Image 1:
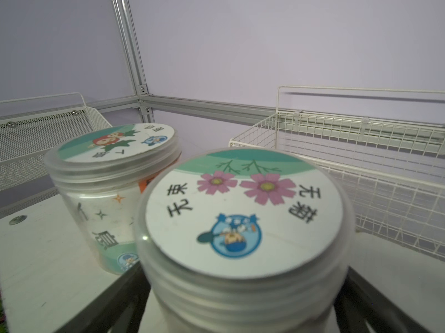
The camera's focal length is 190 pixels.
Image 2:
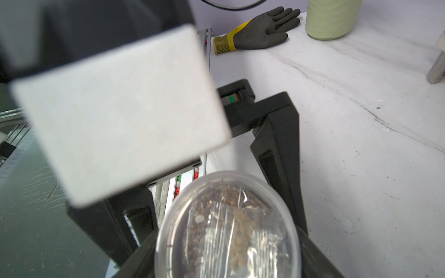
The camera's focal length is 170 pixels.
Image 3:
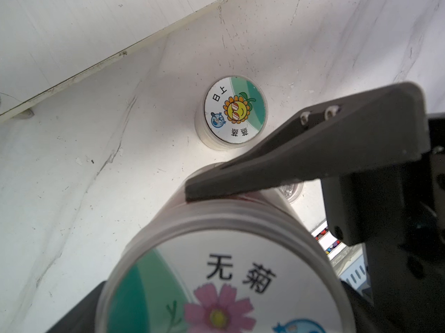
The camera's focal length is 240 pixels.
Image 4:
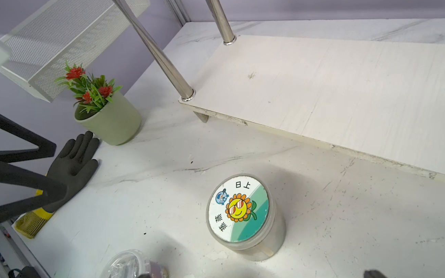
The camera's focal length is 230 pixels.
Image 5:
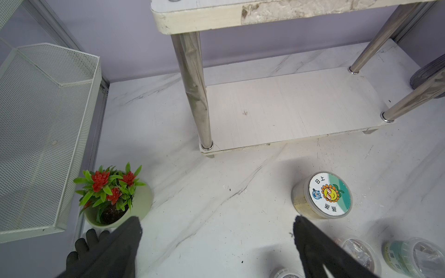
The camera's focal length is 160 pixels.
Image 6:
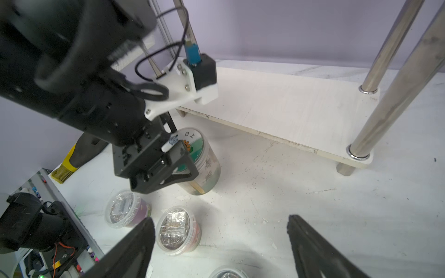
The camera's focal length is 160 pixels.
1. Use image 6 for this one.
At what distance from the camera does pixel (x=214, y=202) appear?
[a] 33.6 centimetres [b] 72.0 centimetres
a
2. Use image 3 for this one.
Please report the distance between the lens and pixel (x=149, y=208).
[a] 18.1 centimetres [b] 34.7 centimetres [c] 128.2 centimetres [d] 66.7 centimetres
b
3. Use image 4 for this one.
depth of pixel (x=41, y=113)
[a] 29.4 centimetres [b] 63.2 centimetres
b
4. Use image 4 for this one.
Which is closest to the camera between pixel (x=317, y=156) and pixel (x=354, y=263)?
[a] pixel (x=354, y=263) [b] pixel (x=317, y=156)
a
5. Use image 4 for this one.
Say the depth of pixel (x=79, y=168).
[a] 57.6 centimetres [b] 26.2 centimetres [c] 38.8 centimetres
a
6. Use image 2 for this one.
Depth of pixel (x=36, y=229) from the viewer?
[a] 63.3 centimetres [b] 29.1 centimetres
b
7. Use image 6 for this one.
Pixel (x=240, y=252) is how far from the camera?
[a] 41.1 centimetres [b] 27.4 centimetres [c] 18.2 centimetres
b
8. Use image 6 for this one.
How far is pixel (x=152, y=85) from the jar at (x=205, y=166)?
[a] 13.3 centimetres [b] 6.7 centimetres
a
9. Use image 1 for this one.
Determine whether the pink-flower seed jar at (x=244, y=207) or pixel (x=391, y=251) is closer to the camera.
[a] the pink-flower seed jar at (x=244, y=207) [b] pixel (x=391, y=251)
a
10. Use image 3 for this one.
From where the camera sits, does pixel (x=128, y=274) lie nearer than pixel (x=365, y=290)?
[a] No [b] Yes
b
